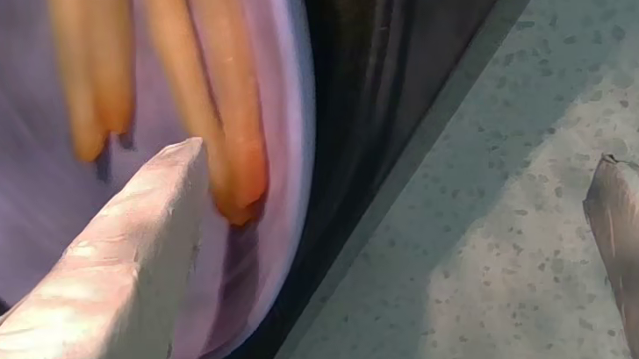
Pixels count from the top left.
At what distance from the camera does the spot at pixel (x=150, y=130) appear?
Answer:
6.2 in.
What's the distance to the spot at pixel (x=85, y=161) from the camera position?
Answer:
7.3 in.
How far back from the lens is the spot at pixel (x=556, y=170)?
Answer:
6.7 in.
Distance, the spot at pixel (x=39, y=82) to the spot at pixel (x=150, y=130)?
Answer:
2.1 in.
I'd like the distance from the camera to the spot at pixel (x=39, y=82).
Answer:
7.3 in.
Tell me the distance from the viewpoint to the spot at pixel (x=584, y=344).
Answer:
7.4 in.
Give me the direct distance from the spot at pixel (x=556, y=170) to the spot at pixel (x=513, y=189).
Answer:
0.6 in.
